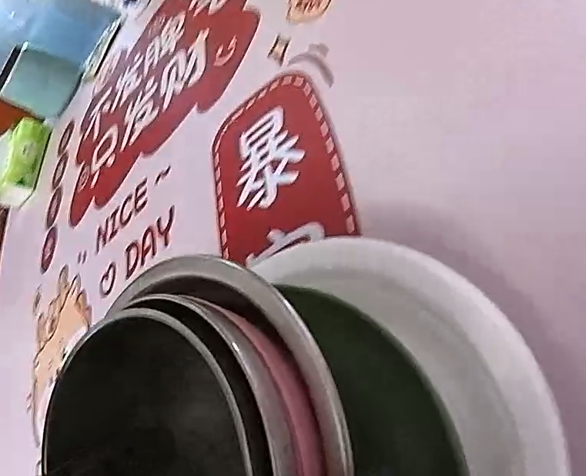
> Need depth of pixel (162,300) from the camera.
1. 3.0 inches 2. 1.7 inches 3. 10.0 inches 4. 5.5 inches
4. 5.5 inches
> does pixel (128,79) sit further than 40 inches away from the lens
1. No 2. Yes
1. No
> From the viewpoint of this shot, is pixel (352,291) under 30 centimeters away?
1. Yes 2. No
1. Yes
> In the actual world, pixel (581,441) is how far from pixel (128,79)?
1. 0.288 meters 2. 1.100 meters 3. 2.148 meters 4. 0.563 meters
4. 0.563 meters
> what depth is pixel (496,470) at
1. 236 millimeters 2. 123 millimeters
2. 123 millimeters
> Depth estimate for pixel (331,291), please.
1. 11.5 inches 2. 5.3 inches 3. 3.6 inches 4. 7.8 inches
4. 7.8 inches
